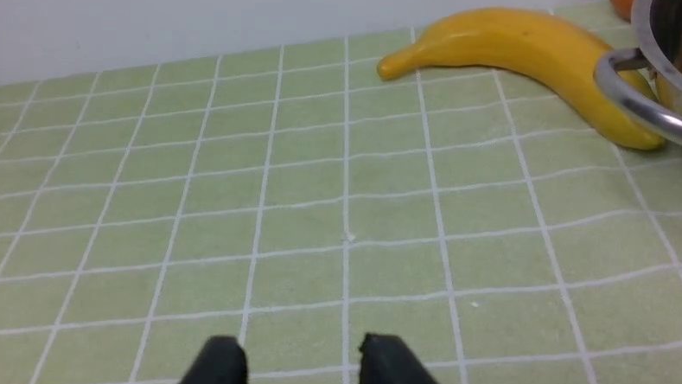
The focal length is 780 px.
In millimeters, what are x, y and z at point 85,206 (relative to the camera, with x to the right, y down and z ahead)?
(-147, 8, 439)

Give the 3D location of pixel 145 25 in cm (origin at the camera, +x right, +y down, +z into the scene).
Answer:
(-14.1, -12.0, 55.5)

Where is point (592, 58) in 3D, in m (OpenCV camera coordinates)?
(0.134, -0.072, 0.432)

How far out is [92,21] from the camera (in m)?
0.552

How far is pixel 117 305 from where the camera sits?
0.369 metres

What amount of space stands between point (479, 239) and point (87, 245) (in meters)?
0.203

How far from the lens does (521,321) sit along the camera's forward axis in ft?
1.089

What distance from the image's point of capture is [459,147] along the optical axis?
440 mm

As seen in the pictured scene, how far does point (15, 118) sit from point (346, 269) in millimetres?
295

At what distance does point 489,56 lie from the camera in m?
0.490

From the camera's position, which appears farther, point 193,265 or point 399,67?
point 399,67

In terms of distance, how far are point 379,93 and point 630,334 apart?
0.762 feet

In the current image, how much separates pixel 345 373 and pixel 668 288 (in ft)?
0.458

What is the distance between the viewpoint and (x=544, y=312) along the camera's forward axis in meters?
0.334

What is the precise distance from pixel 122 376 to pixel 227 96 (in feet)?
0.780

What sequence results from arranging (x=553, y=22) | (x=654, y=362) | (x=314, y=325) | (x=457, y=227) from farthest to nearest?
(x=553, y=22) > (x=457, y=227) > (x=314, y=325) > (x=654, y=362)

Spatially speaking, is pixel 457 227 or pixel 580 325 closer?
pixel 580 325

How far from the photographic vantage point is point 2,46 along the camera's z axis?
56.1 cm

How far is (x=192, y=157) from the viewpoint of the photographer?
46.5cm

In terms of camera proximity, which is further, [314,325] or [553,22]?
[553,22]

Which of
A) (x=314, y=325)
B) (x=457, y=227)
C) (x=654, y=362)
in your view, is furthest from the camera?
(x=457, y=227)

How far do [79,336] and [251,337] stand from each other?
82 mm

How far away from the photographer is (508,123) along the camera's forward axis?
0.452 metres
